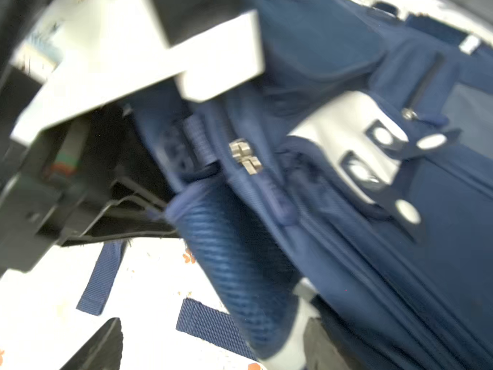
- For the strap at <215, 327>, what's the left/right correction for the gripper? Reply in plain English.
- 0.1 centimeters right.
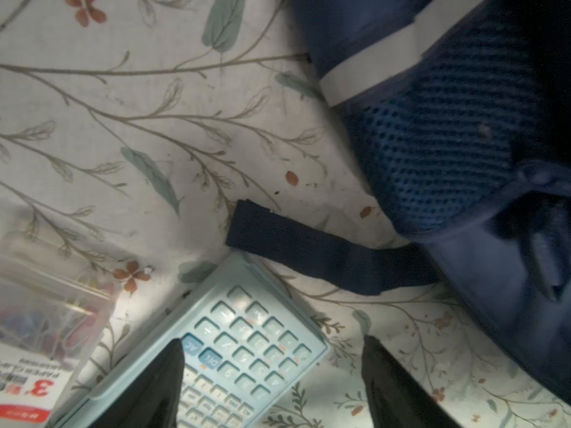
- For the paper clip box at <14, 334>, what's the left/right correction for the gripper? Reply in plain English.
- 9.2 centimeters left.
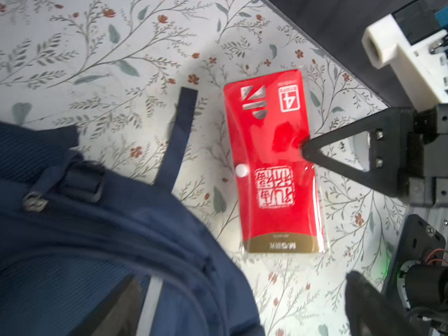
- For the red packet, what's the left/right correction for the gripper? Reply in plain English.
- 3.1 centimeters right.
